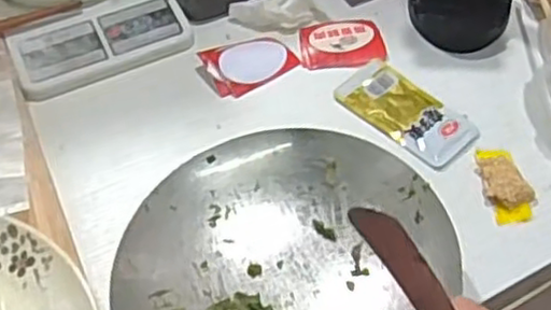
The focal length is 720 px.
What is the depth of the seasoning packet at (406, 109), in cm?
63.4
